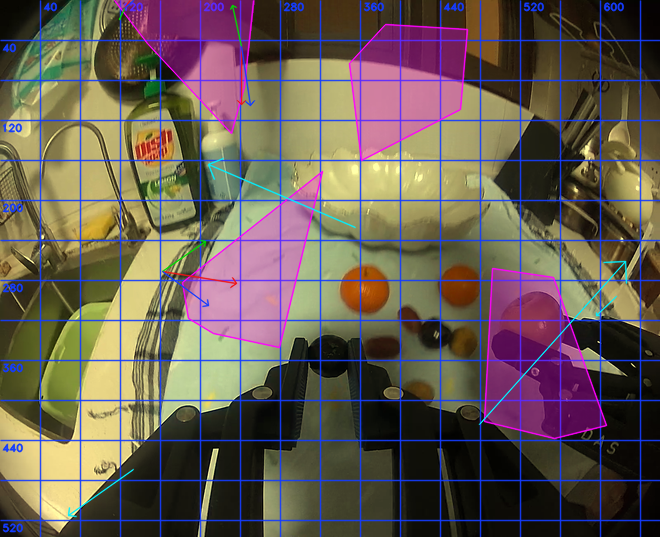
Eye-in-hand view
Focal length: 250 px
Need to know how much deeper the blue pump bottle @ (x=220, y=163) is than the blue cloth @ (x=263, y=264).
6.1 centimetres
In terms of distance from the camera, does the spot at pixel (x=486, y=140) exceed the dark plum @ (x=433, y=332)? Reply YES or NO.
YES
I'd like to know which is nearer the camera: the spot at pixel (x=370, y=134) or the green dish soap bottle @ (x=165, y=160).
The green dish soap bottle @ (x=165, y=160)
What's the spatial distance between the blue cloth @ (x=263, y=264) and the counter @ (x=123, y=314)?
18.5 centimetres
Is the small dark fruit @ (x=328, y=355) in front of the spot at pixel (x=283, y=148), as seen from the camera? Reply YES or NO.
YES
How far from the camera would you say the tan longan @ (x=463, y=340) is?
18.9 centimetres
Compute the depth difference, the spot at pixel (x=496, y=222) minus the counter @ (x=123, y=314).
15.2 centimetres
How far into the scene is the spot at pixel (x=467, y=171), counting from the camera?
48.5 centimetres
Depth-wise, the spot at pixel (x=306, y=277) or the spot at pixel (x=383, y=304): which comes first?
The spot at pixel (x=383, y=304)
